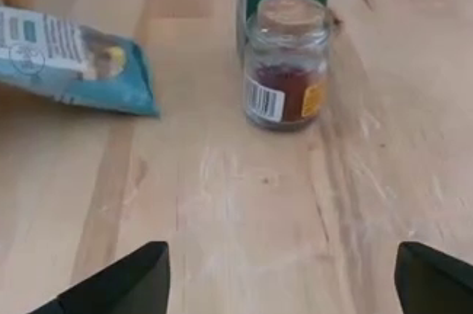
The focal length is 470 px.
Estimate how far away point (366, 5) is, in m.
0.340
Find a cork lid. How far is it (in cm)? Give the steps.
Pixel: (291, 12)
Endpoints: (258, 13), (325, 13)
Size in pixels = 325 - 258 = 67 px
Physical size ~ 3.0 cm
Distance = focal length * physical size / size in pixels = 470 * 3.0 / 67 = 21.0 cm
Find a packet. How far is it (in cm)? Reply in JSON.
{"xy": [16, 47], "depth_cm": 21.5}
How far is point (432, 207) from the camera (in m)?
0.211
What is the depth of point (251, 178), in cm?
22.3
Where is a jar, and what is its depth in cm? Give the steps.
Pixel: (285, 67)
Endpoints: (245, 60), (328, 64)
Size in pixels = sqrt((328 - 245)**2 + (64 - 60)**2) = 83 px
Physical size ~ 3.9 cm
Distance = focal length * physical size / size in pixels = 470 * 3.9 / 83 = 22.1 cm
